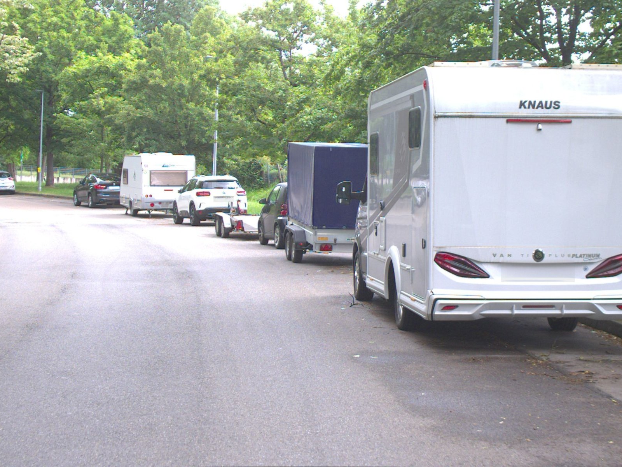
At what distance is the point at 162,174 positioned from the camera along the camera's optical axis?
51709 mm

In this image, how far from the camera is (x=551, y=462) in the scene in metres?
7.81

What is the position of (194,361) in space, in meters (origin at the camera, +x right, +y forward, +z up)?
(-1.05, 12.03, -1.15)

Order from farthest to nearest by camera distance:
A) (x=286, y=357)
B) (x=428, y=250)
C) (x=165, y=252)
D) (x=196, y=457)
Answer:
(x=165, y=252) > (x=428, y=250) > (x=286, y=357) > (x=196, y=457)

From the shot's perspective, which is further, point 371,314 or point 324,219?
point 324,219

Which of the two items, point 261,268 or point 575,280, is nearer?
point 575,280

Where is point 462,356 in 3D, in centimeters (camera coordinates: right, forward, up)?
(144, 1273, -117)

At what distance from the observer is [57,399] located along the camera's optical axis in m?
9.97

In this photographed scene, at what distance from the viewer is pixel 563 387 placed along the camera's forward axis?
1085 cm

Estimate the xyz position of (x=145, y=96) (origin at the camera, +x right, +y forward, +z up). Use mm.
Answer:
(-7553, 60871, 6234)

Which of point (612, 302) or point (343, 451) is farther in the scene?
point (612, 302)

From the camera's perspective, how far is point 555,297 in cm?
1285

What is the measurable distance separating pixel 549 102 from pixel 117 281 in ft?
34.3

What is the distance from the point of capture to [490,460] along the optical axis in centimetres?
786

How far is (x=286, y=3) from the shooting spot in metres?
45.3

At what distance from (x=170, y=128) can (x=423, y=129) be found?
49.2 metres

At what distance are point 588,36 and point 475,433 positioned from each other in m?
18.3

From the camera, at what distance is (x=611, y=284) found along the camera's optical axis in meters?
12.9

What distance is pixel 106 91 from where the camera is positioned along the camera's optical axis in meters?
65.9

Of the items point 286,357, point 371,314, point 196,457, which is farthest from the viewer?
point 371,314

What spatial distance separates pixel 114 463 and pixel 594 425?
3.41 metres

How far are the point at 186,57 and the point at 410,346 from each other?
50.2m

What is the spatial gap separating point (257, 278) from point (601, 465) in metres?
14.5
